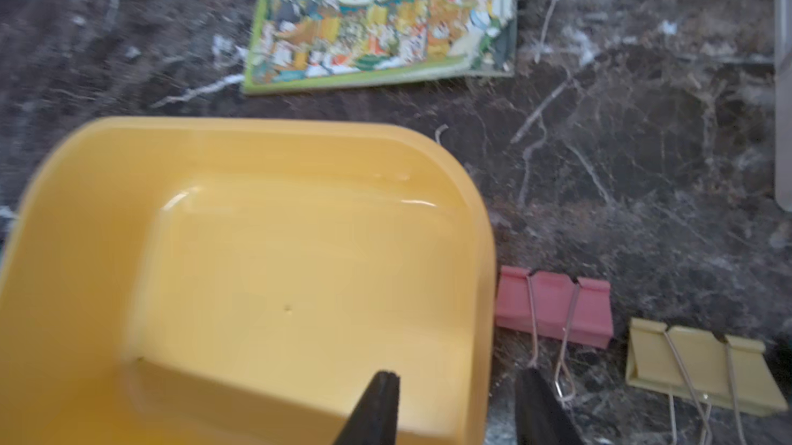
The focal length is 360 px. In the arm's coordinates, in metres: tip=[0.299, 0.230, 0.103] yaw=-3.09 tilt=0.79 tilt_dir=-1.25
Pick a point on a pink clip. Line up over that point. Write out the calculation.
Pink clip: at (552, 309)
Going straight down, the gripper lands at: (473, 373)
Gap right in the picture ≈ 0.027 m
Gap up in the picture ≈ 0.019 m
Picture right, in the arm's axes = (cos(yaw), sin(yaw)) = (cos(-3.09), sin(-3.09)) = (-0.999, -0.052)
Picture up, in the arm's axes = (-sin(yaw), cos(yaw)) = (0.052, -0.999)
Move = gap right * picture right + gap up * picture up = 0.027 * (-0.999, -0.052) + 0.019 * (0.052, -0.999) = (-0.026, -0.020) m
Goal = tip + move = (0.299, 0.230) + (-0.026, -0.020) = (0.273, 0.210) m
Length of the move = sqrt((-0.026)^2 + (-0.020)^2) = 0.033 m
Lined up to begin with (within 0.02 m)? 0.033 >= 0.02, so no
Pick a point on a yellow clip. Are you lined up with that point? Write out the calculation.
Yellow clip: at (701, 376)
Going straight down, the gripper lands at: (473, 373)
Gap right in the picture ≈ 0.082 m
Gap up in the picture ≈ -0.004 m
Picture right, in the arm's axes = (cos(yaw), sin(yaw)) = (cos(-3.09), sin(-3.09)) = (-0.999, -0.052)
Picture up, in the arm's axes = (-sin(yaw), cos(yaw)) = (0.052, -0.999)
Move = gap right * picture right + gap up * picture up = 0.082 * (-0.999, -0.052) + (-0.004) * (0.052, -0.999) = (-0.082, 0.000) m
Goal = tip + move = (0.299, 0.230) + (-0.082, 0.000) = (0.217, 0.230) m
Length of the move = sqrt((-0.082)^2 + 0.000^2) = 0.082 m
Lined up (within 0.02 m)? 0.082 >= 0.02, so no
